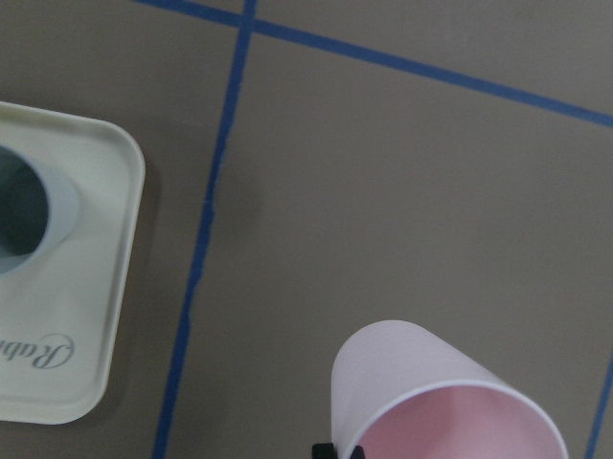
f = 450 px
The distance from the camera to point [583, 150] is 39.5cm.
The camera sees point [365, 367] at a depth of 18.3cm.
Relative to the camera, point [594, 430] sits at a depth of 42.1cm.
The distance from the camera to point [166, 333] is 34.4cm.
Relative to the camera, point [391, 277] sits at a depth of 37.3cm.
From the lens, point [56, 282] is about 32.5cm away.
